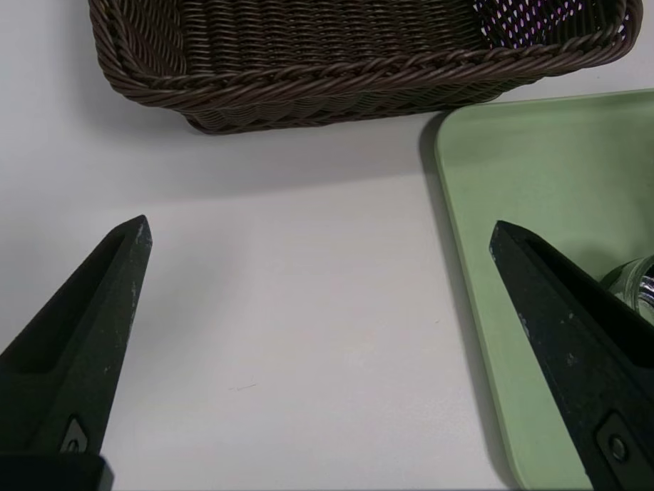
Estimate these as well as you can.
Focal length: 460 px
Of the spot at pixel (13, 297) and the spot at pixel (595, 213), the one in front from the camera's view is the spot at pixel (13, 297).
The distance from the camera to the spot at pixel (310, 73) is 236 millimetres.
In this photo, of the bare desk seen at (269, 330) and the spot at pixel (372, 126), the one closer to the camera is the bare desk seen at (269, 330).
